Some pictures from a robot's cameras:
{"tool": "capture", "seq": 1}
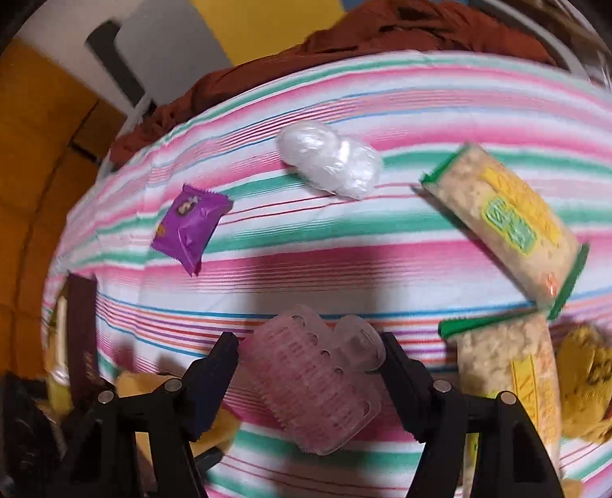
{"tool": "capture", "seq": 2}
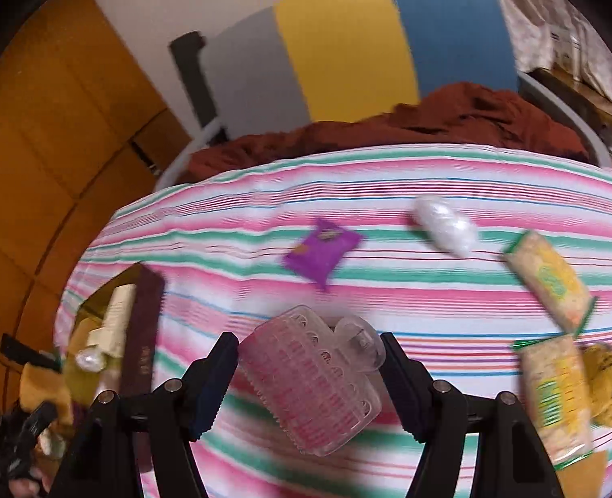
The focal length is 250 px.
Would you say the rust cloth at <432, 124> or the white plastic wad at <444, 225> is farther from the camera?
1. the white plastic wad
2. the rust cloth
2.
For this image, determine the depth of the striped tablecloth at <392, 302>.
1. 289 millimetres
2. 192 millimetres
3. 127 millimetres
2.
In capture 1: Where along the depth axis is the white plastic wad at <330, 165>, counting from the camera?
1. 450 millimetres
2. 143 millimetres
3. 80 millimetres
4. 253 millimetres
2.
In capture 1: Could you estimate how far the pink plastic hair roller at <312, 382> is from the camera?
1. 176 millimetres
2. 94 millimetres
2.
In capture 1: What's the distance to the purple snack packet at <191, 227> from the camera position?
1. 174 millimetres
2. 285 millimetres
1.
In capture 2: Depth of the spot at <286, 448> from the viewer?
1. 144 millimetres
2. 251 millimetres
1.
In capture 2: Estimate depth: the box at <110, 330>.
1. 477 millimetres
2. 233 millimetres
2.
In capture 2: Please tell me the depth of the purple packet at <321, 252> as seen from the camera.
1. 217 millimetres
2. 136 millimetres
1.
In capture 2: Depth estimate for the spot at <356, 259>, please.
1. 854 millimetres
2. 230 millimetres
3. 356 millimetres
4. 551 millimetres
2.
